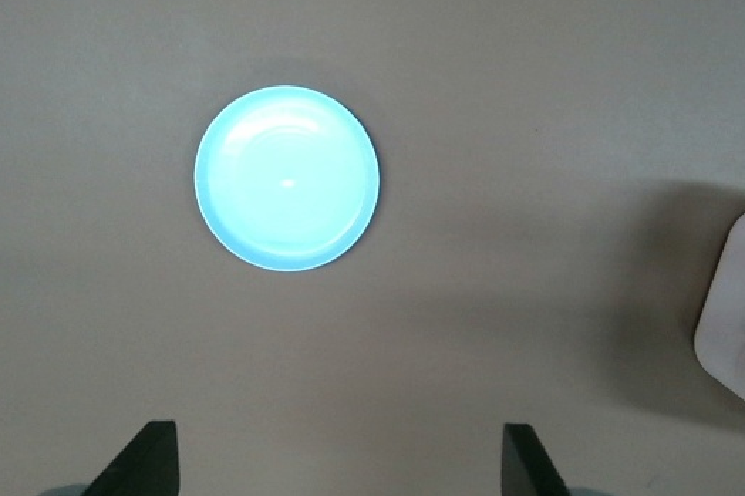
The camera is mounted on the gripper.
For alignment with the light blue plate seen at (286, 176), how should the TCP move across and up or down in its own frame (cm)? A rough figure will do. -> The gripper should go 8cm left and 10cm up.
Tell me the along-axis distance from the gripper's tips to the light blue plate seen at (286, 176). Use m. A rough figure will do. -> Roughly 0.41m.
